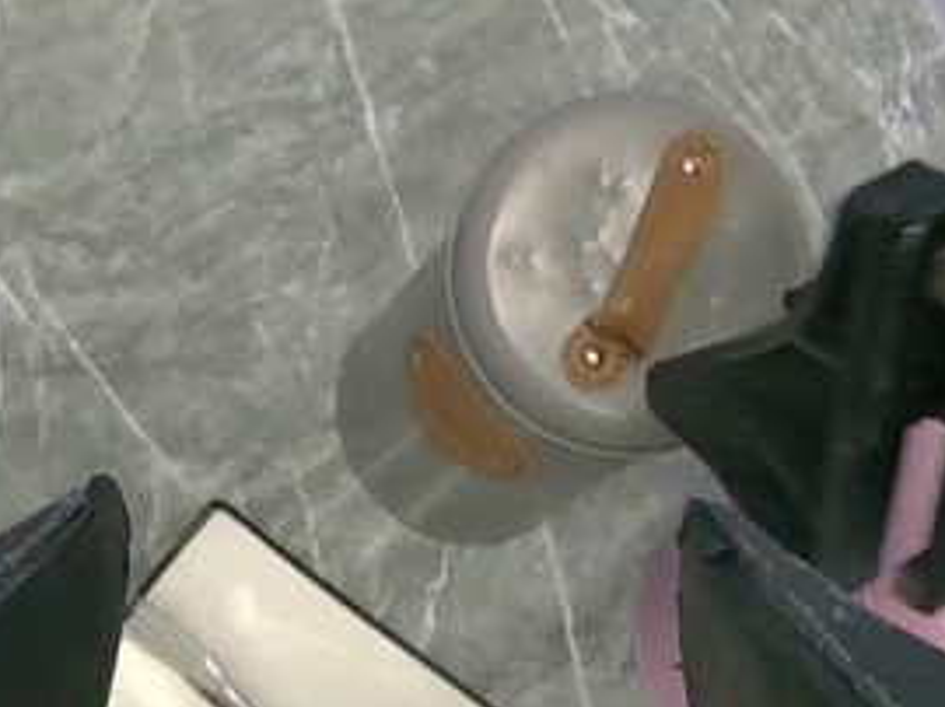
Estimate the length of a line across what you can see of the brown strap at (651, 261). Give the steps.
True size ≈ 8.6 cm
Endpoints: (585, 391), (712, 146)
Size in the image = √((712 − 585)² + (391 − 146)²) = 276 px
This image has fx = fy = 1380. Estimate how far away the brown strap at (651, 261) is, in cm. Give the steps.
Depth = focal length × true size ÷ size in the image = 1380 × 8.6 ÷ 276 = 43.0 cm
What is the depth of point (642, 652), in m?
0.55
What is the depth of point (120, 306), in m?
0.52
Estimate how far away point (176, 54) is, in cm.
56.7
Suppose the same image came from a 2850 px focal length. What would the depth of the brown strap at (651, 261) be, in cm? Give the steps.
Depth = focal length × true size ÷ size in the image = 2850 × 8.6 ÷ 276 = 88.8 cm
